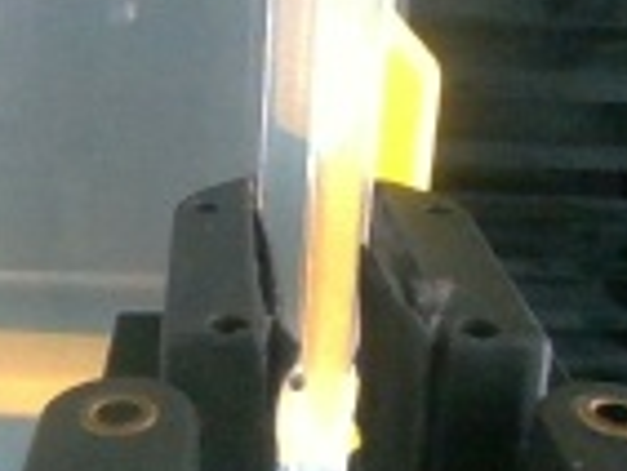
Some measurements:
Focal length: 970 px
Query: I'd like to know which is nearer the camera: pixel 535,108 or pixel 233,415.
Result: Pixel 233,415 is nearer the lens.
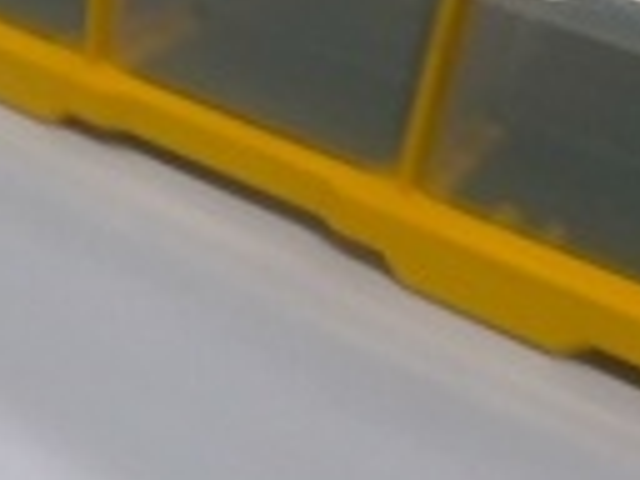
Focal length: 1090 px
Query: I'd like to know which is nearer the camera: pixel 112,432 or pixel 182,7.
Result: Pixel 112,432 is nearer the lens.
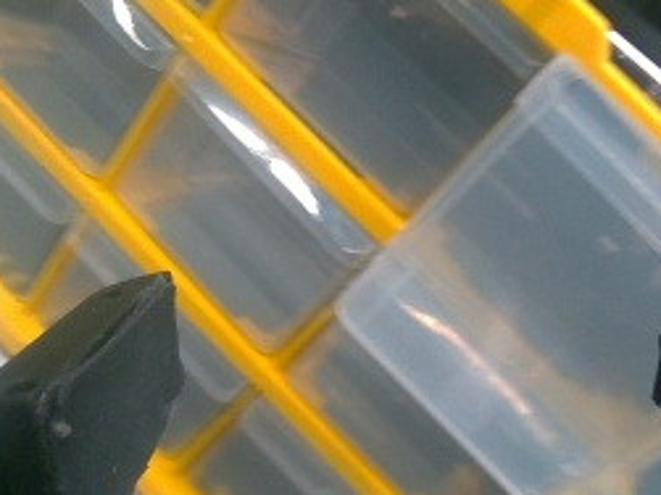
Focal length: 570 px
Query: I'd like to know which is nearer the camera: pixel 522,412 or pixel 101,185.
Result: Pixel 522,412 is nearer the lens.
